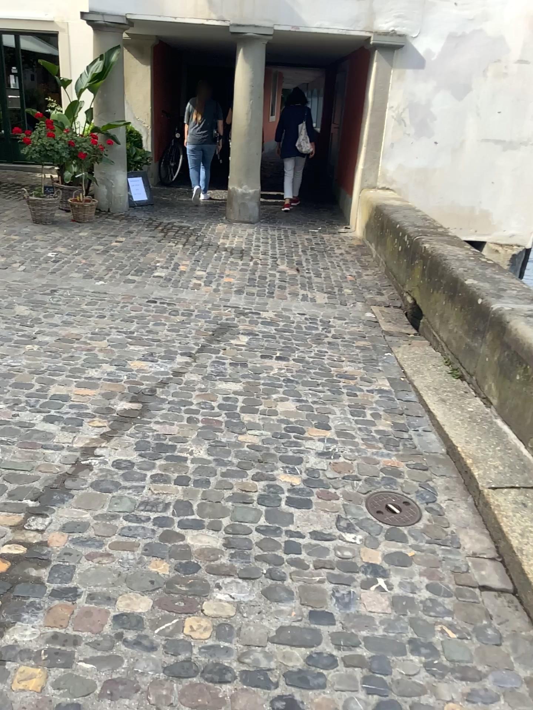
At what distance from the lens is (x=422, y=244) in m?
4.88

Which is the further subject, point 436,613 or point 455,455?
point 455,455

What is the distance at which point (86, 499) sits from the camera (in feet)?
7.48

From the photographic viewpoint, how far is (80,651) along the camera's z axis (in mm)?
1659

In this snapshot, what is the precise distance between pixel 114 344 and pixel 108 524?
5.70ft

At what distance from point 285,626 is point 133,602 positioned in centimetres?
48

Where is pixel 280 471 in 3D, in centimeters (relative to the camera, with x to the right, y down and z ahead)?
(7, 55, 260)

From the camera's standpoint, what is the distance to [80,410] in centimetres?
290

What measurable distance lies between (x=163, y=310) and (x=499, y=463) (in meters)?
2.62

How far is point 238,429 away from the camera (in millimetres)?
2898

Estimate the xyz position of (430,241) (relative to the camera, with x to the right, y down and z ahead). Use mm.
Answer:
(1369, -880, 4887)

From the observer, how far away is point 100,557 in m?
2.01

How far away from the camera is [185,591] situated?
191 cm

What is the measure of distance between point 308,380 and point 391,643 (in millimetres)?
1872

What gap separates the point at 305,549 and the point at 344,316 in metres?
2.76

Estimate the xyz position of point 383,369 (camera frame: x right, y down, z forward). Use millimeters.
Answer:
(759, 140, 3797)

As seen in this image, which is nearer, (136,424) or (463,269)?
(136,424)

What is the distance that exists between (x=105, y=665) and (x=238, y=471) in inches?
41.2

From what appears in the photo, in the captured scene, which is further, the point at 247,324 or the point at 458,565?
the point at 247,324

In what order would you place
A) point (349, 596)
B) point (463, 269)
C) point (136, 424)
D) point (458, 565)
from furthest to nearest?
point (463, 269) → point (136, 424) → point (458, 565) → point (349, 596)

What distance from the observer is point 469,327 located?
3691mm

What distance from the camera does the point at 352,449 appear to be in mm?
2848

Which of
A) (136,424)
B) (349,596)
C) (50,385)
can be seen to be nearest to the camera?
(349,596)
